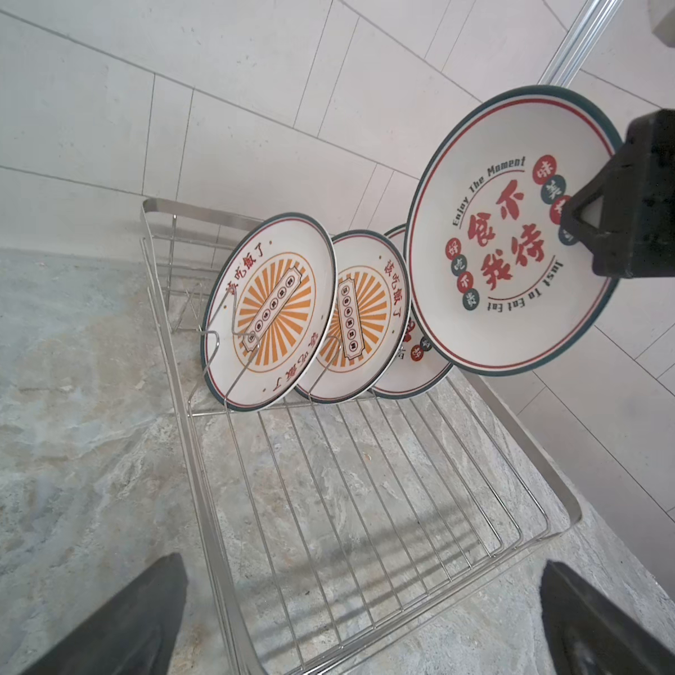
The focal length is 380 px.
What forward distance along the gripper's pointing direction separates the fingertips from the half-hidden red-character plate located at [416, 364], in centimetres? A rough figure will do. Around 33 centimetres forward.
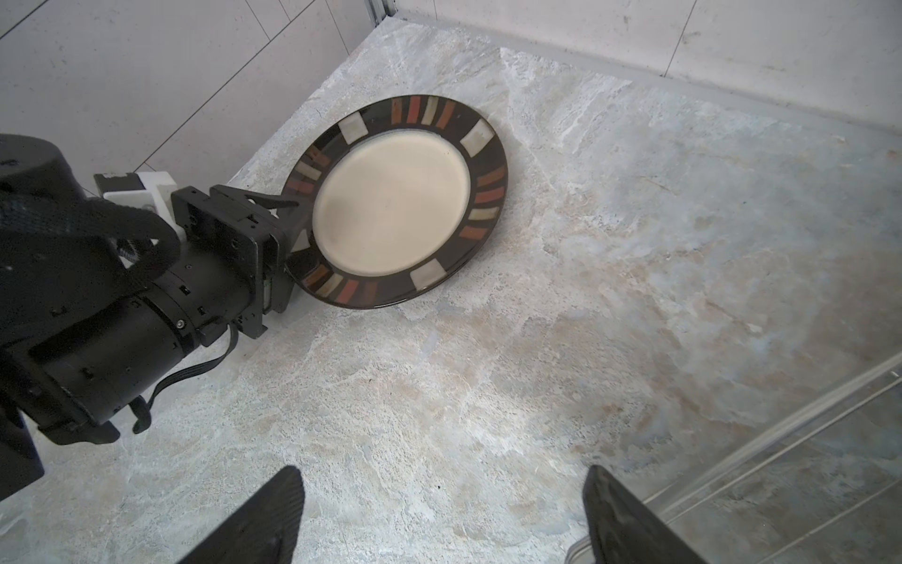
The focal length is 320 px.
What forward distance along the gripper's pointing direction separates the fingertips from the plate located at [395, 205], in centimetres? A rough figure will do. Around 25 centimetres forward.
